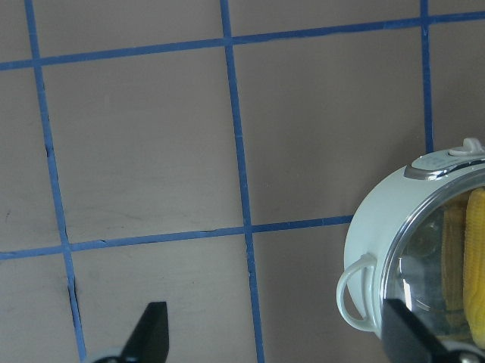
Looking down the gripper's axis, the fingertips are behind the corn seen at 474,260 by 0.22 m.
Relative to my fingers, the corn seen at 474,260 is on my right.
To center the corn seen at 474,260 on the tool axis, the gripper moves 0.24 m to the right and 0.05 m down.
